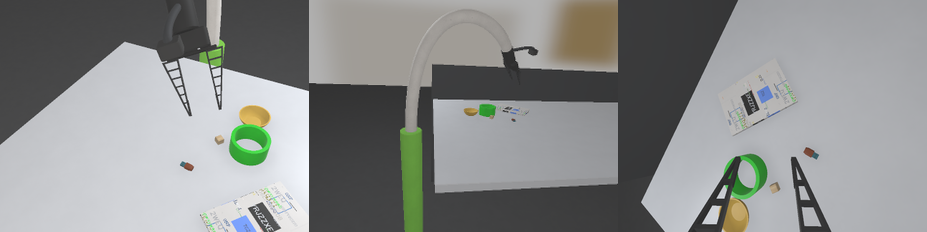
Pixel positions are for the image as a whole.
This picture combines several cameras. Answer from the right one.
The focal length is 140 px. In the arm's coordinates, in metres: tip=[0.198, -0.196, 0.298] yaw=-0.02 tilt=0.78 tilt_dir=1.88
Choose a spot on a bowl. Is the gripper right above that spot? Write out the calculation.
Bowl: pixel (735, 216)
Going straight down, the gripper lands at: (796, 146)
Offset right in the image ≈ -0.156 m
Offset up in the image ≈ -0.176 m
Image right, in the arm's axes = (cos(yaw), sin(yaw)) = (cos(-0.02), sin(-0.02)) = (1.000, -0.020)
Image up, in the arm's axes = (-sin(yaw), cos(yaw)) = (0.020, 1.000)
Move = offset right × image right + offset up × image up = -0.156 × (1.000, -0.020) + (-0.176) × (0.020, 1.000) = (-0.160, -0.173) m
Goal = tip + move = (0.198, -0.196) + (-0.160, -0.173) = (0.038, -0.369) m
Length of the move = √((-0.160)² + (-0.173)²) = 0.236 m
Lined up (within 0.02 m)? 0.236 ≥ 0.02, so no
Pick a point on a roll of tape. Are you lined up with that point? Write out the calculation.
Roll of tape: pixel (760, 176)
Going straight down, the gripper lands at: (796, 146)
Offset right in the image ≈ -0.074 m
Offset up in the image ≈ -0.062 m
Image right, in the arm's axes = (cos(yaw), sin(yaw)) = (cos(-0.02), sin(-0.02)) = (1.000, -0.020)
Image up, in the arm's axes = (-sin(yaw), cos(yaw)) = (0.020, 1.000)
Move = offset right × image right + offset up × image up = -0.074 × (1.000, -0.020) + (-0.062) × (0.020, 1.000) = (-0.075, -0.061) m
Goal = tip + move = (0.198, -0.196) + (-0.075, -0.061) = (0.123, -0.257) m
Length of the move = √((-0.075)² + (-0.061)²) = 0.097 m
Lined up (within 0.02 m)? 0.097 ≥ 0.02, so no
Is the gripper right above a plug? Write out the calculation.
Plug: pixel (810, 153)
Going straight down, the gripper lands at: (796, 146)
Offset right in the image ≈ 0.033 m
Offset up in the image ≈ -0.013 m
Image right, in the arm's axes = (cos(yaw), sin(yaw)) = (cos(-0.02), sin(-0.02)) = (1.000, -0.020)
Image up, in the arm's axes = (-sin(yaw), cos(yaw)) = (0.020, 1.000)
Move = offset right × image right + offset up × image up = 0.033 × (1.000, -0.020) + (-0.013) × (0.020, 1.000) = (0.033, -0.014) m
Goal = tip + move = (0.198, -0.196) + (0.033, -0.014) = (0.231, -0.210) m
Length of the move = √(0.033² + (-0.014)²) = 0.036 m
Lined up (within 0.02 m)? 0.036 ≥ 0.02, so no
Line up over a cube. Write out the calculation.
Cube: pixel (774, 187)
Going straight down, the gripper lands at: (796, 146)
Offset right in the image ≈ -0.049 m
Offset up in the image ≈ -0.092 m
Image right, in the arm's axes = (cos(yaw), sin(yaw)) = (cos(-0.02), sin(-0.02)) = (1.000, -0.020)
Image up, in the arm's axes = (-sin(yaw), cos(yaw)) = (0.020, 1.000)
Move = offset right × image right + offset up × image up = -0.049 × (1.000, -0.020) + (-0.092) × (0.020, 1.000) = (-0.051, -0.091) m
Goal = tip + move = (0.198, -0.196) + (-0.051, -0.091) = (0.147, -0.287) m
Length of the move = √((-0.051)² + (-0.091)²) = 0.104 m
Lined up already (within 0.02 m)? 0.104 ≥ 0.02, so no
